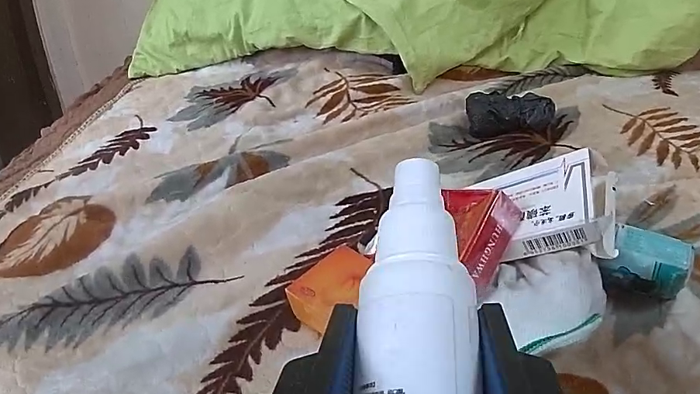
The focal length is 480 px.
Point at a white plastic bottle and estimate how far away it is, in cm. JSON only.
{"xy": [416, 361], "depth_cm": 9.5}
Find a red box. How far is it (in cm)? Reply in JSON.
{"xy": [484, 233], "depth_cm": 22.7}
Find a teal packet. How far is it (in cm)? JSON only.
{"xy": [650, 257], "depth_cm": 23.1}
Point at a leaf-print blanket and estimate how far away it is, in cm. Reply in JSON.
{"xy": [110, 267], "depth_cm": 27.5}
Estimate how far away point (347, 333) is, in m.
0.104
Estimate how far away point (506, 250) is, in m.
0.241
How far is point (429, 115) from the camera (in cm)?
47.2
